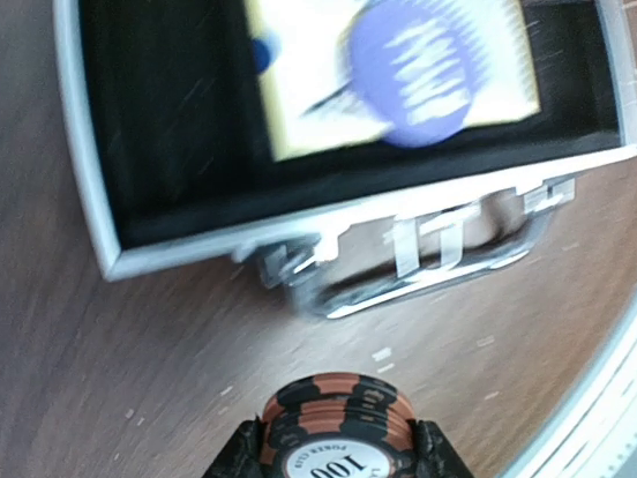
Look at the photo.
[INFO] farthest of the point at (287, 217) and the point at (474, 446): the point at (474, 446)
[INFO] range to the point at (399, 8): 0.102 meters
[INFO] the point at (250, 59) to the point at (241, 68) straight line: 0.004 meters
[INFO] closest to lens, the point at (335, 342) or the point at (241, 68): the point at (241, 68)
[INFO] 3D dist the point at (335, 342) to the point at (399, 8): 0.122 meters
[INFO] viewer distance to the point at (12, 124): 0.112 meters
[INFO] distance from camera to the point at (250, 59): 0.106 meters
